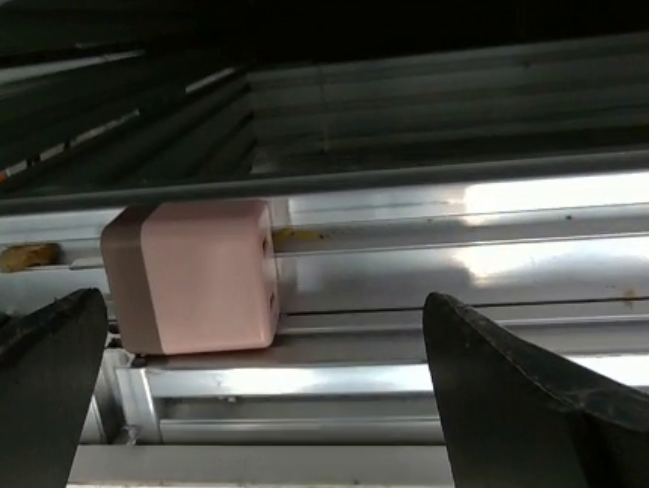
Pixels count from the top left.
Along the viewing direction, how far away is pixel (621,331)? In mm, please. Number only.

171

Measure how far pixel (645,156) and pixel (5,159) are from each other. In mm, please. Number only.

242

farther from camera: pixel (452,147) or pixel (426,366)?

pixel (452,147)

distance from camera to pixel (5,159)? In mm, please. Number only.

248

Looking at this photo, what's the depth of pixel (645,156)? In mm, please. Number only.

174

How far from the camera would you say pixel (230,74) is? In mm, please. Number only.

568

